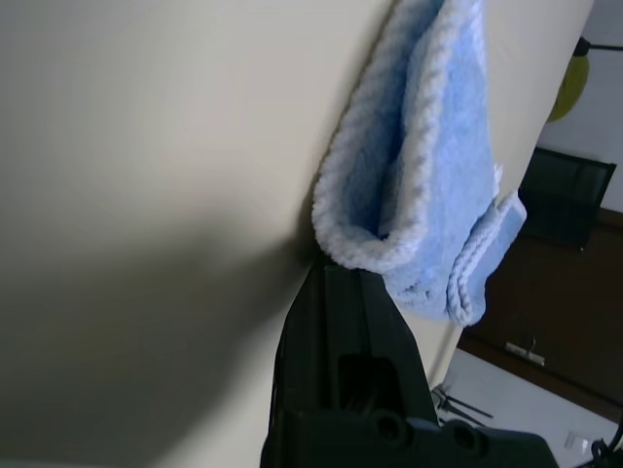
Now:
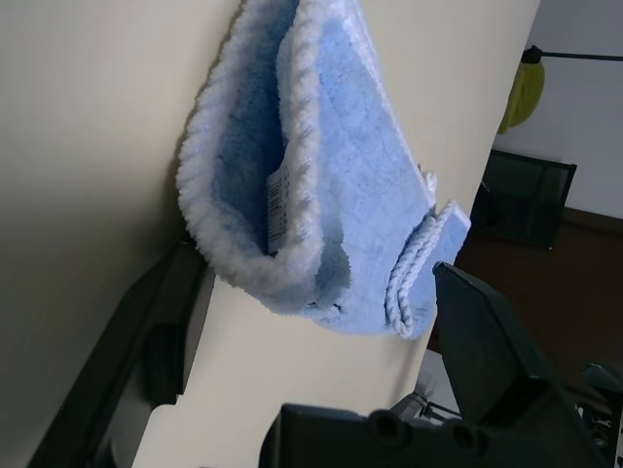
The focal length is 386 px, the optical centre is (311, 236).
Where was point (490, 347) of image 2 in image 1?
on the gripper
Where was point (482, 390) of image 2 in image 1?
on the gripper
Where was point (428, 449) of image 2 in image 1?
on the gripper
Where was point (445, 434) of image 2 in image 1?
on the gripper
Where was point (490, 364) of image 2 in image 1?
on the gripper
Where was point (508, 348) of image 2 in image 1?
on the gripper
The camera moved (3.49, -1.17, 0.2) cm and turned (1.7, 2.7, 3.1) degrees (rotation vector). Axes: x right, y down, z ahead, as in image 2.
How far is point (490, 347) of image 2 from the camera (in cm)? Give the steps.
Same point in image 1: it moves with the camera, so can't triangulate
Depth by eye: about 8.9 cm
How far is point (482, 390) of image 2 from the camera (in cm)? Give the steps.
Same point in image 1: it moves with the camera, so can't triangulate
Depth by eye: about 8.9 cm
